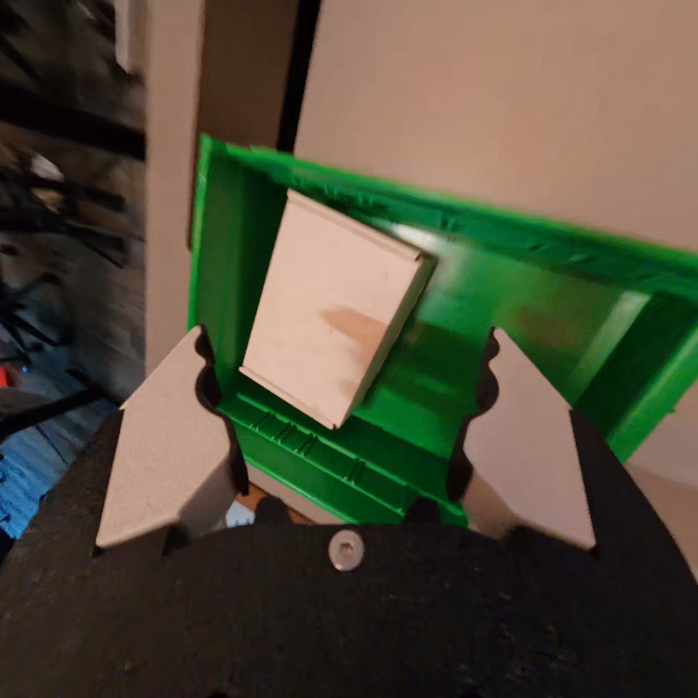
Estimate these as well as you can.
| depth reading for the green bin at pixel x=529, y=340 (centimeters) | 22.1 |
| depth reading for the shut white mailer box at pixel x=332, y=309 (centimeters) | 21.7 |
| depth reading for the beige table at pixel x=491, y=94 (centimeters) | 19.3 |
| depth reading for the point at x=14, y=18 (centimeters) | 123.3 |
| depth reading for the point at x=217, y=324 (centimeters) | 23.7 |
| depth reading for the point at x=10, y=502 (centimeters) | 323.1 |
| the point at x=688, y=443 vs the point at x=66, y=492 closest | point at x=66, y=492 |
